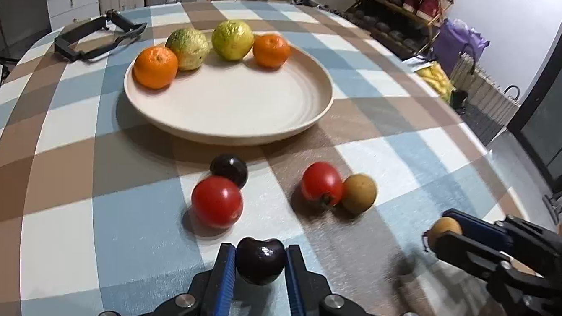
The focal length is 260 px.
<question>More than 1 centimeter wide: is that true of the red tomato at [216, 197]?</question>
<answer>Yes</answer>
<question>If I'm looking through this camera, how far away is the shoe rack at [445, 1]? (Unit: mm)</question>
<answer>About 922 millimeters.</answer>
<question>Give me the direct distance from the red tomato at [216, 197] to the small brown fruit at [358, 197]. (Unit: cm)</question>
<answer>9.0 centimeters or so.</answer>
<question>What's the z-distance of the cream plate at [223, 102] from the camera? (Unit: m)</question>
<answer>It's about 0.225 meters away.</answer>
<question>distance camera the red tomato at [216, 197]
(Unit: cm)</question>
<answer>13.7 centimeters from the camera.</answer>
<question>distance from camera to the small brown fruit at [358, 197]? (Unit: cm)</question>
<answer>The camera is 16.0 centimeters from the small brown fruit at [358, 197].</answer>
